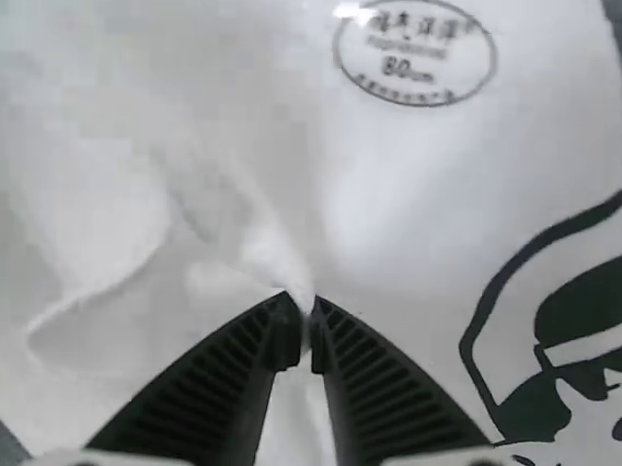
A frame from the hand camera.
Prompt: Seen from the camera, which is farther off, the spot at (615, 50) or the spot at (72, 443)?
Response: spot at (72, 443)

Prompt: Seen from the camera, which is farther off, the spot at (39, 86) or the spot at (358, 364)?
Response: spot at (39, 86)

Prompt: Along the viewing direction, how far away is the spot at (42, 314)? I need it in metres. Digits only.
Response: 0.141

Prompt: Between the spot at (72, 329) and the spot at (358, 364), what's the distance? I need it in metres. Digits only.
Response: 0.086

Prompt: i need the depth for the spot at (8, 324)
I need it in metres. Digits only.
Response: 0.142

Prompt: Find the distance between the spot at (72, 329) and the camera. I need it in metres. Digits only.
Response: 0.143

